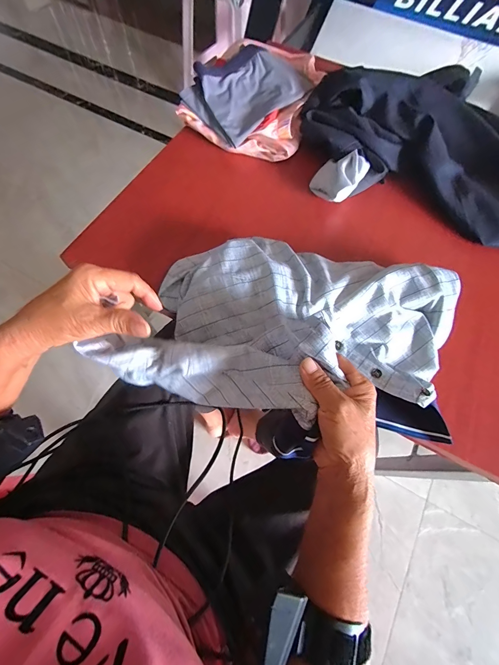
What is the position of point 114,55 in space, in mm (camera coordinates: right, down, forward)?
(-800, -1637, 1858)

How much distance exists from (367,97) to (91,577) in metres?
0.712

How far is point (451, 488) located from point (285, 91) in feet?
3.395

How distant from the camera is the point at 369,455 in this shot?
0.873 feet

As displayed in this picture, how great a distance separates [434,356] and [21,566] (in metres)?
0.451

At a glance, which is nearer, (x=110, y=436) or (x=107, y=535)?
(x=107, y=535)

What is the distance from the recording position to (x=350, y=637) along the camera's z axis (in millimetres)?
238

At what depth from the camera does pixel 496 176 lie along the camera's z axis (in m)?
0.495

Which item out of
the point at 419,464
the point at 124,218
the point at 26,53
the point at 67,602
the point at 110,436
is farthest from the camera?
the point at 26,53

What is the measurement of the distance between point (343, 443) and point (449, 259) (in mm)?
395

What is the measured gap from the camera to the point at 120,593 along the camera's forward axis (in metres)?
0.240

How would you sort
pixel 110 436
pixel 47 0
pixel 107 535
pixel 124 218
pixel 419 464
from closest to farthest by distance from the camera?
pixel 107 535 → pixel 110 436 → pixel 124 218 → pixel 419 464 → pixel 47 0

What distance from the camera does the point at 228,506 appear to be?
0.417 metres

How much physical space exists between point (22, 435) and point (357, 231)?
520 mm

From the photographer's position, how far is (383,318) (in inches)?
15.81

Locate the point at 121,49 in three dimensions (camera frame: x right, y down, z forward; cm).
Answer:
(-74.3, -164.7, 182.8)

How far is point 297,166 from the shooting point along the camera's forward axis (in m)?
0.551

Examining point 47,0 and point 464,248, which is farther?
point 47,0

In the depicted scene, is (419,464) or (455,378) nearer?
(455,378)

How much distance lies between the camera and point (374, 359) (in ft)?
1.284

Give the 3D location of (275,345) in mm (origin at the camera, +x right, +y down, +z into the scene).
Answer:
(29, 14, 344)

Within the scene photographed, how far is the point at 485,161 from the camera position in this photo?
1.634 ft

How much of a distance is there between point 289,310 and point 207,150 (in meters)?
0.368
